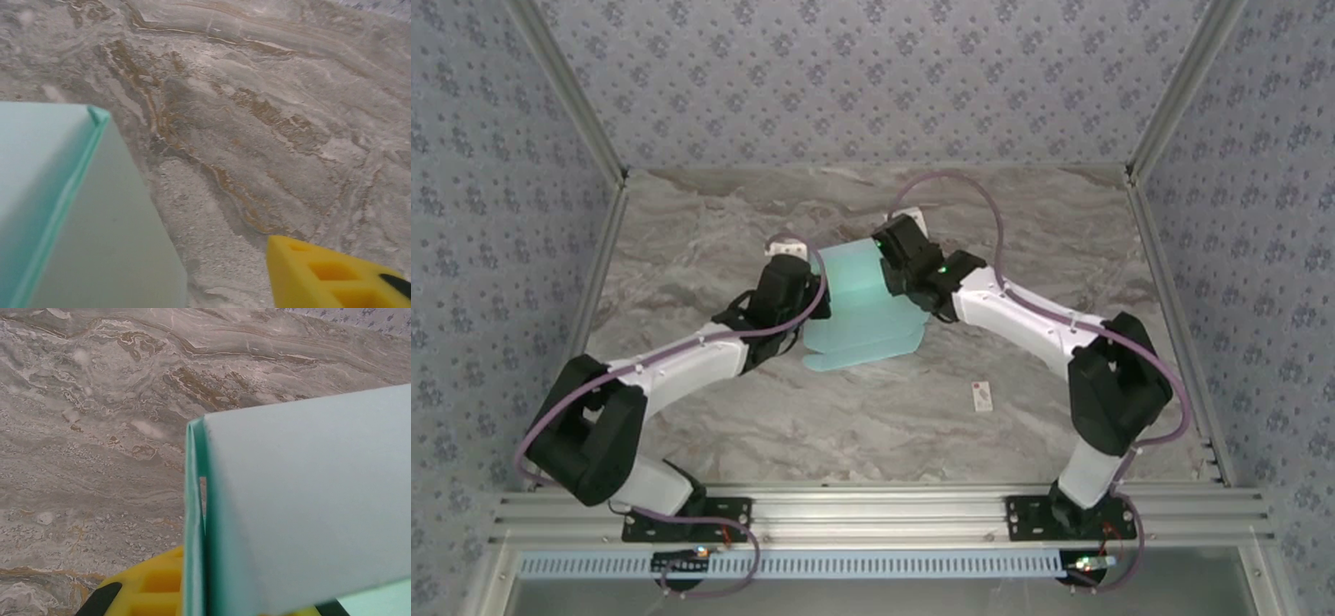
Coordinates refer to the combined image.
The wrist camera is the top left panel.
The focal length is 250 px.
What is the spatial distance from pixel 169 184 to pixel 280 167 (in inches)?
4.66

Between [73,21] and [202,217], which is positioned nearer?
[202,217]

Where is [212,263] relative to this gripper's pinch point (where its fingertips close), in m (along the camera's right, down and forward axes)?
(0.005, 0.064, 0.135)

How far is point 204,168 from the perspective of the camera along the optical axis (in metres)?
0.26

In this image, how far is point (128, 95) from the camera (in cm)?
27.3

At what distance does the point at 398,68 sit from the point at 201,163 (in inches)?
11.98

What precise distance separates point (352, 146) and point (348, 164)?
0.02 m

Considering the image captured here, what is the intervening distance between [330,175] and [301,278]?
0.772 ft

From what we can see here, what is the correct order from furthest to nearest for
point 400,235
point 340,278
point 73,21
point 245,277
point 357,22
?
1. point 357,22
2. point 73,21
3. point 400,235
4. point 245,277
5. point 340,278

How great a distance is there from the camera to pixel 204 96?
0.28 meters

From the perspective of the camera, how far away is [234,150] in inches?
10.53

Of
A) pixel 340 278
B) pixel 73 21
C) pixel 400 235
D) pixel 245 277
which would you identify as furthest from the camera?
pixel 73 21

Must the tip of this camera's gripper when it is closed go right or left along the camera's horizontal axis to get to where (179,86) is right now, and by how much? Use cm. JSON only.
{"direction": "left", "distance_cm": 3.2}

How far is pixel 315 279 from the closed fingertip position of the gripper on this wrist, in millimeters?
41

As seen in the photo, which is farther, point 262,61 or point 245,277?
point 262,61

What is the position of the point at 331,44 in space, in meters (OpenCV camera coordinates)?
(0.169, -0.148, 0.336)

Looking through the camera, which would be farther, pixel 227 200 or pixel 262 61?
pixel 262 61

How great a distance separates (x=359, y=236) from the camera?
25.4 centimetres

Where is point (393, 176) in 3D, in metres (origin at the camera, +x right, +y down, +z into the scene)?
(0.213, 0.026, 0.281)

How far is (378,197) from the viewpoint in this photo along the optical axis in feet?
0.89

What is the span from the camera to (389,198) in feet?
0.89

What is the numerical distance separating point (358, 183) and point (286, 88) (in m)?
0.14

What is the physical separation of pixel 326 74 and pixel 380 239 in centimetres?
20.2

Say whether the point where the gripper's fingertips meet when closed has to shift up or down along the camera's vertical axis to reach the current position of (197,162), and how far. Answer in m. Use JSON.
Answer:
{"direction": "up", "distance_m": 0.027}

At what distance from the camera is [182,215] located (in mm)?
239

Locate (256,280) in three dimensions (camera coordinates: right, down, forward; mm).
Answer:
(45, 116, 228)

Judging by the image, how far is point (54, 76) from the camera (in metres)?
0.27
